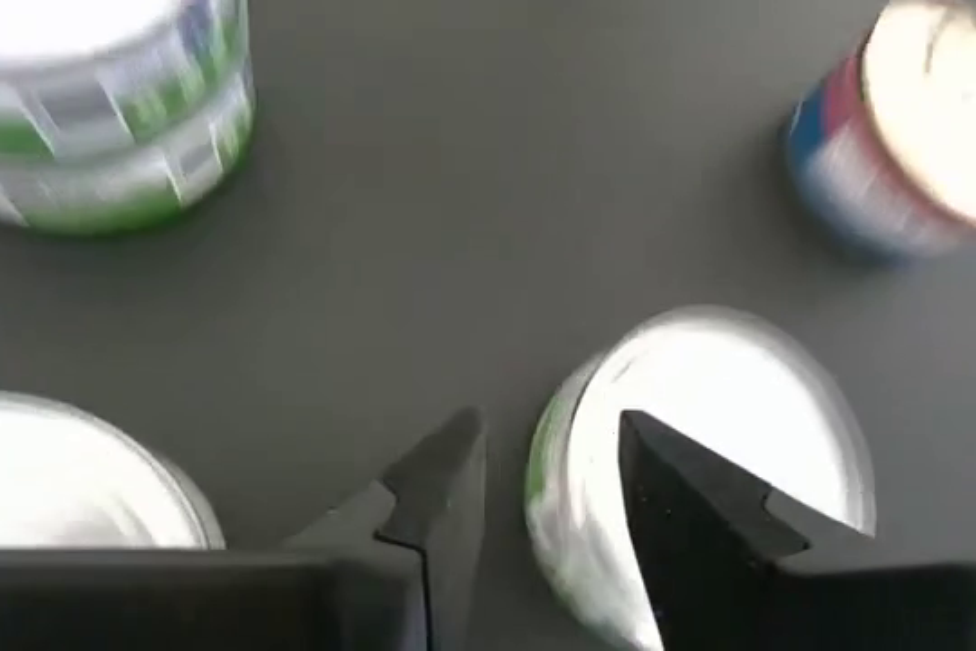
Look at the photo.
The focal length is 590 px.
With the camera turning leftward, would whatever is at the centre of the current view leave the shot earlier or later than the silvery pull-tab tin at (x=38, y=480)?
Answer: earlier
After a pan to centre the silvery pull-tab tin at (x=38, y=480) that goes twice as far as needed, on which side of centre does the silvery pull-tab tin at (x=38, y=480) end up, right or left?
Answer: right
